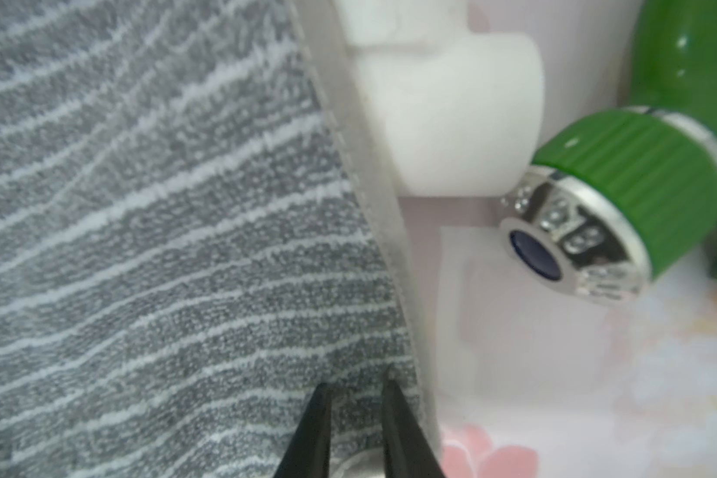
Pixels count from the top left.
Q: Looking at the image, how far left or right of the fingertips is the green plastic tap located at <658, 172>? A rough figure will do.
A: 6 centimeters right, approximately.
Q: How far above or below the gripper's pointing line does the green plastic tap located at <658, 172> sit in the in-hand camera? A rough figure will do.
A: 7 centimeters up.
